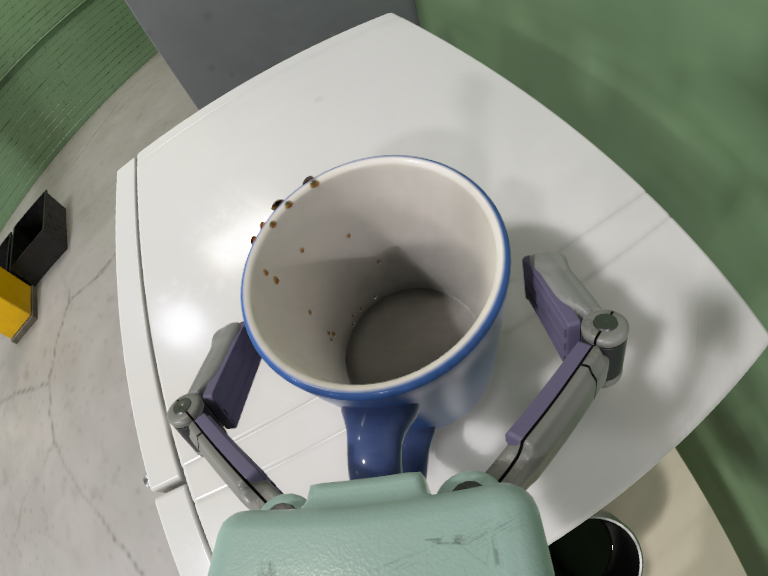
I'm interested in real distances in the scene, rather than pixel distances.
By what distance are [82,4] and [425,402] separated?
5.134 metres

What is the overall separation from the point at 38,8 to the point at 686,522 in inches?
211.21

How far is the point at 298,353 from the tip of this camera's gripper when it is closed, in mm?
33

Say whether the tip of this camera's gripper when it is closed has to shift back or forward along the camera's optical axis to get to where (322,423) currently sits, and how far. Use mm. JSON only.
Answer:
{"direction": "forward", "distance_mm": 59}

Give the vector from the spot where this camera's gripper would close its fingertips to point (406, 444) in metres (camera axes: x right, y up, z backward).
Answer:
(0.009, -0.057, -0.023)

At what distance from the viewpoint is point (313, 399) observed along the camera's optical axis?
196 millimetres

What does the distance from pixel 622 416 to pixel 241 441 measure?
0.627 ft

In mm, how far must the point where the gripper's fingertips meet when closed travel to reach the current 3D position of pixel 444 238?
42

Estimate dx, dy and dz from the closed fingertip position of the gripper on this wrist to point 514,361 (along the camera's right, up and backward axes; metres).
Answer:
(0.062, -0.029, -0.052)

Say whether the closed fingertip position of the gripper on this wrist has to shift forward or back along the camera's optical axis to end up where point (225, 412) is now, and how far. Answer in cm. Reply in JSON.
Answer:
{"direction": "back", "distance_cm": 2.4}

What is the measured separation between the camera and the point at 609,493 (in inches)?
5.58

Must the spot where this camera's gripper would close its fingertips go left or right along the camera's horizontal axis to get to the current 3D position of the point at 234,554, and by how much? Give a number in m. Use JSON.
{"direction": "left", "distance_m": 0.023}

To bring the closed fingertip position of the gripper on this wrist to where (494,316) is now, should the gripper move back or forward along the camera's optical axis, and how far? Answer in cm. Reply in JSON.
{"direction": "back", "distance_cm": 3.5}

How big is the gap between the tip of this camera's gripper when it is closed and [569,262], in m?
0.121

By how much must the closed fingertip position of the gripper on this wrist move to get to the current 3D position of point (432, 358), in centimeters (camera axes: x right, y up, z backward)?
(2.3, -2.7, -5.4)

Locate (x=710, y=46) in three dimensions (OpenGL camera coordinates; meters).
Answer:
(0.276, 0.204, -0.212)

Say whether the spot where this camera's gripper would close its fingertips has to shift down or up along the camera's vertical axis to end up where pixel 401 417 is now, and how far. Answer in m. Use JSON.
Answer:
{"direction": "down", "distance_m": 0.028}

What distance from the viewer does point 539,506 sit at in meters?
0.148

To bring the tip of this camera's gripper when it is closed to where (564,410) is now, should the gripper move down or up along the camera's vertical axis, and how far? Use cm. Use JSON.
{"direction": "down", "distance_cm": 1.8}

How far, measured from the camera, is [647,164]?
37.7 cm
